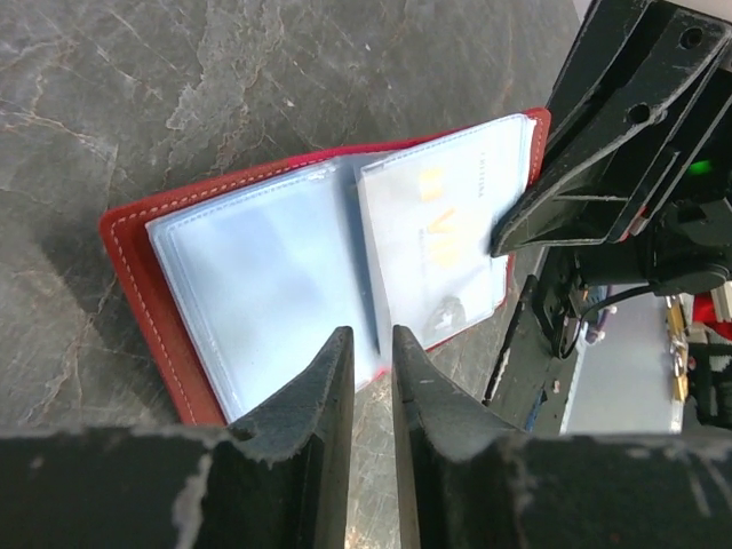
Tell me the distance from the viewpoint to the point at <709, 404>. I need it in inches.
131.4
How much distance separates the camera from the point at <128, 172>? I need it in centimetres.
16.5
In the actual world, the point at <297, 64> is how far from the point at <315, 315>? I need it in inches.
4.8
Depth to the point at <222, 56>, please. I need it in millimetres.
196
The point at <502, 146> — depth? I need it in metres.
0.178
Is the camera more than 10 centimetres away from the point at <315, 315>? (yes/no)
yes
